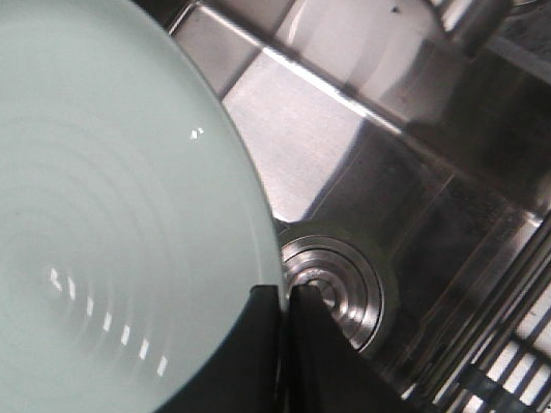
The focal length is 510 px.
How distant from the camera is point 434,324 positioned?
436 mm

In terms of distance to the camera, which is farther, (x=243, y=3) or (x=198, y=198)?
(x=243, y=3)

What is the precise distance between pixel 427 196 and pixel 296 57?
0.582 feet

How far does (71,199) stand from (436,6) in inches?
5.65

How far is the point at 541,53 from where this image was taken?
247 mm

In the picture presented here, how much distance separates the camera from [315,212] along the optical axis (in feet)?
1.56

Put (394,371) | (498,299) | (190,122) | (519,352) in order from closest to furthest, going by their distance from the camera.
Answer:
(190,122)
(498,299)
(519,352)
(394,371)

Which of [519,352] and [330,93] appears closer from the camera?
[519,352]

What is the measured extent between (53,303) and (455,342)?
0.672 ft

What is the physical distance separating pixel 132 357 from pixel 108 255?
0.097 ft

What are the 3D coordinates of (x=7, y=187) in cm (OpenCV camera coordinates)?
(-8.1, -0.6, 15.7)

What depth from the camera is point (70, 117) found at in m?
0.15

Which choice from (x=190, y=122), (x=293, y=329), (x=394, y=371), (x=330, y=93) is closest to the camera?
(x=293, y=329)

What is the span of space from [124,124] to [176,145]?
0.055 ft

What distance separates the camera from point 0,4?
0.485 feet

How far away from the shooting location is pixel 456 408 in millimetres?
294

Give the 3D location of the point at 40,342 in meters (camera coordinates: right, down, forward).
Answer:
(-0.070, 0.041, 0.157)

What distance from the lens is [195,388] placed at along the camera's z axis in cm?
7.6

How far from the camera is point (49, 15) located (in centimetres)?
14.3

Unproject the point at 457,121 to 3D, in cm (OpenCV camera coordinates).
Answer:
(14.8, -6.9, 41.1)

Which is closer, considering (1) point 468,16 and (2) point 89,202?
(2) point 89,202

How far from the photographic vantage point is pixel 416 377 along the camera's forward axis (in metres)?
0.43

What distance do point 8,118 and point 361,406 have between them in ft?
0.45
